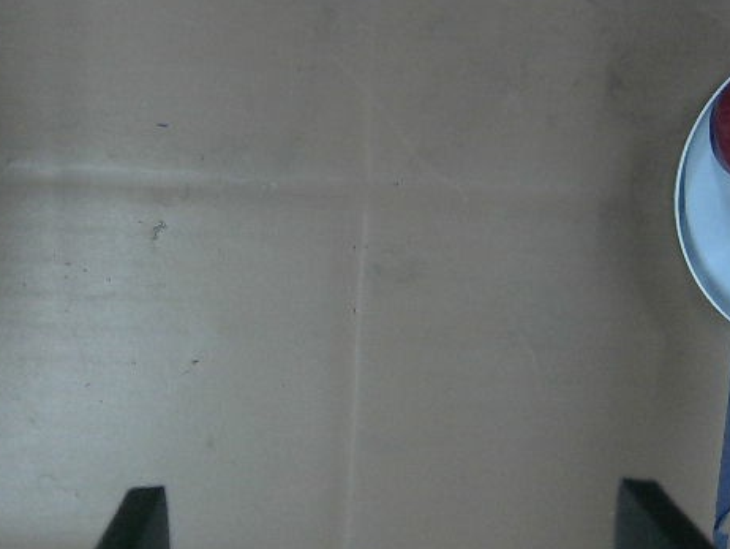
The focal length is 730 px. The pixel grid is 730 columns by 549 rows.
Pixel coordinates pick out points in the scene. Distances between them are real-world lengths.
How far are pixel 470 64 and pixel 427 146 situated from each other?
53 mm

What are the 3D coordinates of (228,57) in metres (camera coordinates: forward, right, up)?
(0.417, -0.079, 0.125)

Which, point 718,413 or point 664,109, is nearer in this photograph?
point 664,109

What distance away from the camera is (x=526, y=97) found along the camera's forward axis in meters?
0.427

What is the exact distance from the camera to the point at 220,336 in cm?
44.1

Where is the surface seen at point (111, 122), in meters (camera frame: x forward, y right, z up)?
(0.420, -0.148, 0.089)

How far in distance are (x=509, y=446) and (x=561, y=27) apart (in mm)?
250

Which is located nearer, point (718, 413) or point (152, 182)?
point (152, 182)

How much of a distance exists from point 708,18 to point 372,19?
0.194 meters

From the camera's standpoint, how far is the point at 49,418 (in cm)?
44.4

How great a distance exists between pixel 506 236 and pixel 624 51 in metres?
0.126

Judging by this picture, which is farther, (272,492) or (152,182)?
(272,492)

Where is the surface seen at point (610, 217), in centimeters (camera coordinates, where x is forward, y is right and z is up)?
(43.9, 14.5, 3.4)

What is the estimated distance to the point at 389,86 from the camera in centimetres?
42.3

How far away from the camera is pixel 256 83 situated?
0.420 meters

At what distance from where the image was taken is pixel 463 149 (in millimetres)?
430

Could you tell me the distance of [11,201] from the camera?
424 mm

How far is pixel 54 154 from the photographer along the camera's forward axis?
1.381 feet

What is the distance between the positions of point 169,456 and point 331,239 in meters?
0.165

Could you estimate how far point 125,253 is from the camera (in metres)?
0.431

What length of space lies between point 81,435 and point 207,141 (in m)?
0.195
